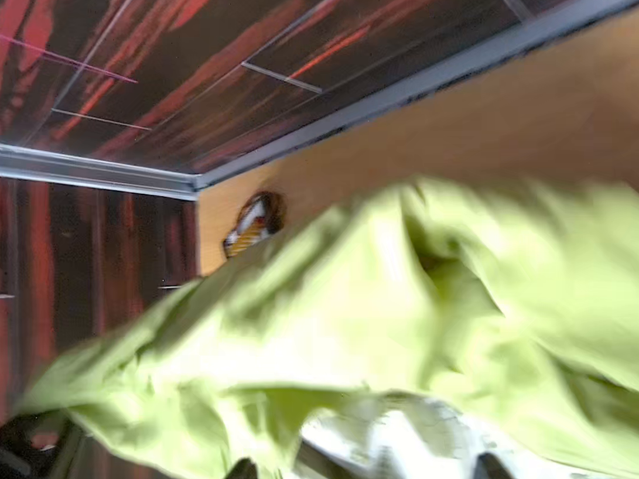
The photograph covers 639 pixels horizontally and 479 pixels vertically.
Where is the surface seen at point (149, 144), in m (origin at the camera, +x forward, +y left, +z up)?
(0.643, 0.258, 0.136)

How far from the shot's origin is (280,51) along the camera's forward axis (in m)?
0.393

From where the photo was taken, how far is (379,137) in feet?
1.541

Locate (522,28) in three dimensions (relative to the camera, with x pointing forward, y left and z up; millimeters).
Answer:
(354, -190, 184)

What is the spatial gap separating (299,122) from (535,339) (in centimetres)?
44.3

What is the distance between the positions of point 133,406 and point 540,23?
0.474 metres

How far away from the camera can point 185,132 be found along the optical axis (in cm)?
59.4

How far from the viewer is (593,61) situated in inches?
12.01

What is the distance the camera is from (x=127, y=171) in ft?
2.534

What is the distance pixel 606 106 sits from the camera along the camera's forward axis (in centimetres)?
29.7

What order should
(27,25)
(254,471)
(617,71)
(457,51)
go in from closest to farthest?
(254,471), (617,71), (27,25), (457,51)

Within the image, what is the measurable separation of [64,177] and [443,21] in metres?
0.663

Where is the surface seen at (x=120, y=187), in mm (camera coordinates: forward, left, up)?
(784, 367, 89)

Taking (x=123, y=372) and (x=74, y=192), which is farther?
(x=74, y=192)

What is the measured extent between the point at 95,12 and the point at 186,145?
1.080 feet

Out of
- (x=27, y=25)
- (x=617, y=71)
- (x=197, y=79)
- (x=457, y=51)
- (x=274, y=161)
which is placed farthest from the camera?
(x=274, y=161)

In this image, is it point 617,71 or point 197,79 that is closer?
point 617,71

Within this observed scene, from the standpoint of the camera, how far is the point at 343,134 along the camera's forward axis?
1.685 ft

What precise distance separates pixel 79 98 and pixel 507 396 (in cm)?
51.7

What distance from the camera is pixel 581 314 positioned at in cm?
19.3

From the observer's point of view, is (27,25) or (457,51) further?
(457,51)

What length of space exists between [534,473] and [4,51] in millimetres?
535

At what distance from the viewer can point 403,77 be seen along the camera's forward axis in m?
0.450
